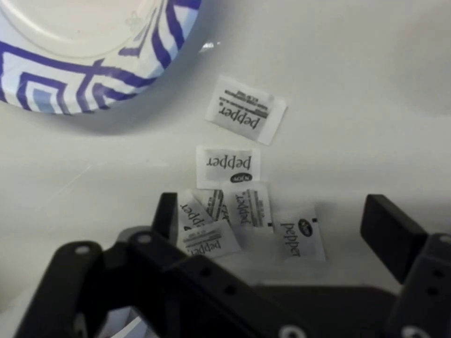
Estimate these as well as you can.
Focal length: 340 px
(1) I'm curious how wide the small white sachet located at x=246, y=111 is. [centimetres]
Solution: 2.6cm.
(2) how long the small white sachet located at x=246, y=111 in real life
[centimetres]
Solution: 3.8cm.
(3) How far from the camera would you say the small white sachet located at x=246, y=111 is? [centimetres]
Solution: 18.3cm.
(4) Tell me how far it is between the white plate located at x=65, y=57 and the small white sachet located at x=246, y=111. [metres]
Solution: 0.101m.
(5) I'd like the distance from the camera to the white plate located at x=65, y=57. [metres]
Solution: 0.183m.
